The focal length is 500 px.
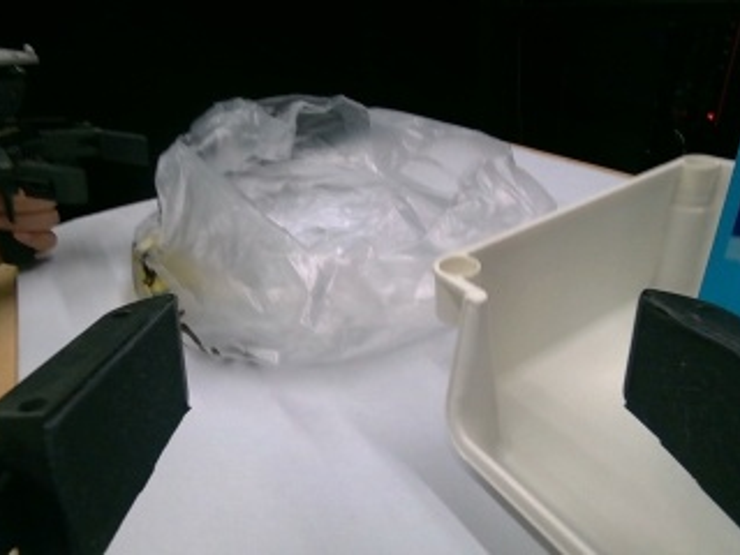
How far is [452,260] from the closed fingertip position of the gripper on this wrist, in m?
0.10

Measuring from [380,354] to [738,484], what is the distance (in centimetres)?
22.2

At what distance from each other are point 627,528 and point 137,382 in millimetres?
192

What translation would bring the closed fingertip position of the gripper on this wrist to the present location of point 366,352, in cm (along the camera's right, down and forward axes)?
(-0.9, 3.4, 15.9)

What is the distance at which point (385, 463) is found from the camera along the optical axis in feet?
0.74

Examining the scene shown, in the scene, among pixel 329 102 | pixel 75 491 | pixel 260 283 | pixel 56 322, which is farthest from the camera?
pixel 329 102

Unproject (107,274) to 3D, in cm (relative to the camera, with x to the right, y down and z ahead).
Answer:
(-21.0, -0.3, 39.8)

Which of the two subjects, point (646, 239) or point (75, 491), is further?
point (646, 239)

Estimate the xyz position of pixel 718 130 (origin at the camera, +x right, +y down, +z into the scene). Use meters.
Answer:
(1.293, -0.547, 1.874)

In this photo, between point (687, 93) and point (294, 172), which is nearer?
point (294, 172)

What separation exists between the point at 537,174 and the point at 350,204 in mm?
199

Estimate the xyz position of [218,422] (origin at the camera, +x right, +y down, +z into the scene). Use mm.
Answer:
(-77, 73, 254)

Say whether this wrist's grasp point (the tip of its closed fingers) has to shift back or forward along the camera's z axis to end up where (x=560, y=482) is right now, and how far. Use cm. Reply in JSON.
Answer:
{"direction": "forward", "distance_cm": 9.5}

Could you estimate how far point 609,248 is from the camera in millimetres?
269

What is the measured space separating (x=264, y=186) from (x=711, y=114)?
198.5 cm

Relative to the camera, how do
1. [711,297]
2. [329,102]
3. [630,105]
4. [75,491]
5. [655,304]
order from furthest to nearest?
[630,105] > [329,102] > [711,297] > [655,304] > [75,491]

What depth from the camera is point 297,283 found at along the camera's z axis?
256 mm

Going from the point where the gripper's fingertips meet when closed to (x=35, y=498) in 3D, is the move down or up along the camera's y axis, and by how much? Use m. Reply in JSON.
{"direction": "down", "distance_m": 0.019}

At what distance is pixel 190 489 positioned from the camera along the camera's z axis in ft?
0.72

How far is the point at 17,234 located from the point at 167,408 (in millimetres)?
399

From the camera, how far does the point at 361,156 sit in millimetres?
466

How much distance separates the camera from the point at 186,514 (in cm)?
21.0

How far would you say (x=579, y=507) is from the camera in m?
0.20

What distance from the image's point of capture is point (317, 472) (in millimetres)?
223

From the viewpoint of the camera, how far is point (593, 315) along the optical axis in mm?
284

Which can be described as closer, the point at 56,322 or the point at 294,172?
the point at 56,322

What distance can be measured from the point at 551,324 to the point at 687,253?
0.10m
